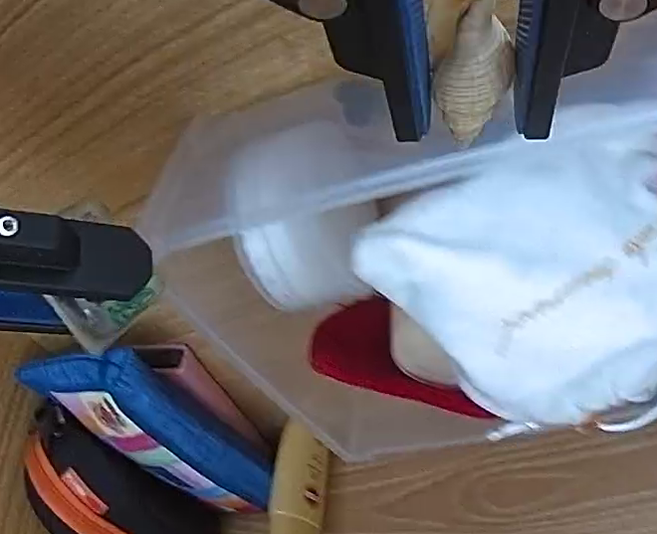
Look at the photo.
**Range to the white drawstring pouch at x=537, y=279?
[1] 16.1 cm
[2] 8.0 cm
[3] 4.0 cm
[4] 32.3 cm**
[1] 16.1 cm

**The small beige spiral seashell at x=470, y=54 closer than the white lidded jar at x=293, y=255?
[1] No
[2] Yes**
[2] Yes

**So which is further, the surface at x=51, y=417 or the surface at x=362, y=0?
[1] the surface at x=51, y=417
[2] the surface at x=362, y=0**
[1] the surface at x=51, y=417

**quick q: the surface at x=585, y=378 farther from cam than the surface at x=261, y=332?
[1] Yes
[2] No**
[2] No

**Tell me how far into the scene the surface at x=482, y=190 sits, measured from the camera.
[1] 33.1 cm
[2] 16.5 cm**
[2] 16.5 cm

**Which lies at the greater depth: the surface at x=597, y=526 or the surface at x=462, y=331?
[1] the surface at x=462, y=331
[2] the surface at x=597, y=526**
[2] the surface at x=597, y=526

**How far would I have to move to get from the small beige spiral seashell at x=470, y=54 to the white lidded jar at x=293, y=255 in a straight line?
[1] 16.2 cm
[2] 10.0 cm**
[2] 10.0 cm

